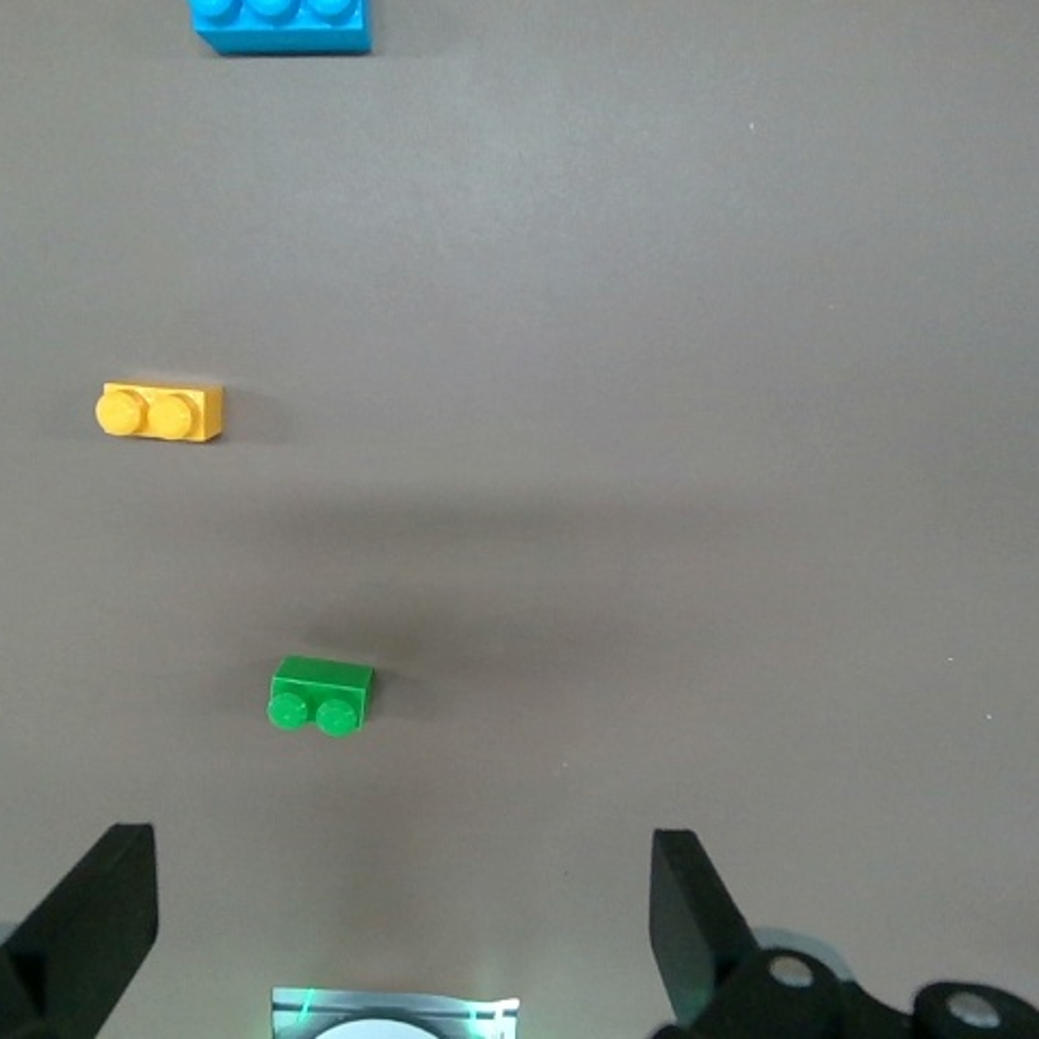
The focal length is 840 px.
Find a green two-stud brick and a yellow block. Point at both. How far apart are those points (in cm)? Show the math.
Green two-stud brick: at (327, 693), depth ≈ 54.4 cm
Yellow block: at (135, 410), depth ≈ 49.9 cm
Gap across the image ≈ 20.8 cm
Depth gap = 54.4 - 49.9 = 4.5 cm
Distance = sqrt(gap across the image^2 + depth gap^2) = sqrt(20.8^2 + 4.5^2) = 21.3 cm
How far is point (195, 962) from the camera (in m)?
0.65
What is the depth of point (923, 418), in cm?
53.4
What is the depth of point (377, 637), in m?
0.58
